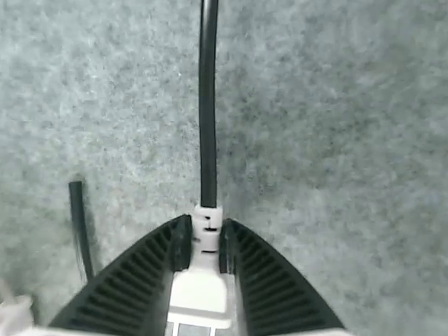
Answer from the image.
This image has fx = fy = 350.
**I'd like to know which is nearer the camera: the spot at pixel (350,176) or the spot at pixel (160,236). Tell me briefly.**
Looks like the spot at pixel (160,236).

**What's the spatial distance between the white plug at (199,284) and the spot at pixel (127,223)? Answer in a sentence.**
They're about 6.0 cm apart.

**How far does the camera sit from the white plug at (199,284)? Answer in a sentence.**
That's 12.6 cm.

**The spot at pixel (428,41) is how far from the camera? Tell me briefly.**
Somewhere near 14.4 cm.

